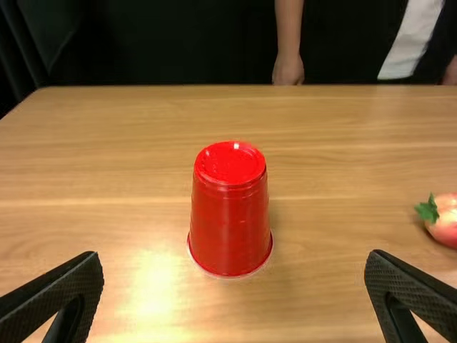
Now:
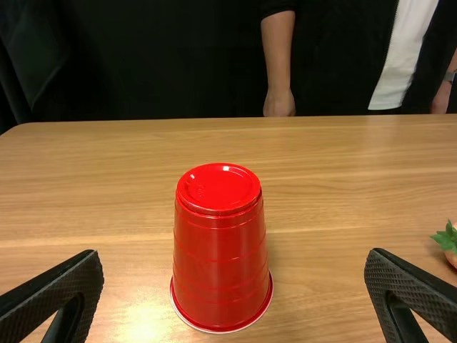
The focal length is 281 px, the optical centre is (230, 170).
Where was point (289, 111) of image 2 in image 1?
[297, 77]
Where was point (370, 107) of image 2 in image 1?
[379, 76]
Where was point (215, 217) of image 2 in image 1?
[226, 189]
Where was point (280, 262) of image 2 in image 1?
[281, 224]
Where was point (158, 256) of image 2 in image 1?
[177, 216]
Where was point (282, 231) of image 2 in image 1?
[284, 198]
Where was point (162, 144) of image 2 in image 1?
[175, 112]
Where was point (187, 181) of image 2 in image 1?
[203, 157]
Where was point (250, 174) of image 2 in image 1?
[257, 152]
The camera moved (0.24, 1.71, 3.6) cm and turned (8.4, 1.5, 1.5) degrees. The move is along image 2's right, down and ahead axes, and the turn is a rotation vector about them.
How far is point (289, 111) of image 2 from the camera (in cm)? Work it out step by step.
In image 1: (297, 77)
Lens distortion: small
Without the rotation = (297, 77) rotated by (-8.4, -1.5, -1.5) degrees = (285, 120)
Shift in y = 120 - 111 = 9 px, too small to triangulate
Estimated depth: about 65.4 cm
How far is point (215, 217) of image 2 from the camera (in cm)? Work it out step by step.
In image 1: (226, 189)
Lens distortion: small
Without the rotation = (226, 189) rotated by (-8.4, -1.5, -1.5) degrees = (220, 231)
Shift in y = 231 - 217 = 14 px
Pixels from centre = 231 - 170 = 61 px
Depth = (focal length * move down - pixels from centre * move ahead) / shift = (281 * 1.71 - 61 * 3.6) / 14 = (480.51 - 219.6) / 14 = 260.91 / 14 = 18.6 cm
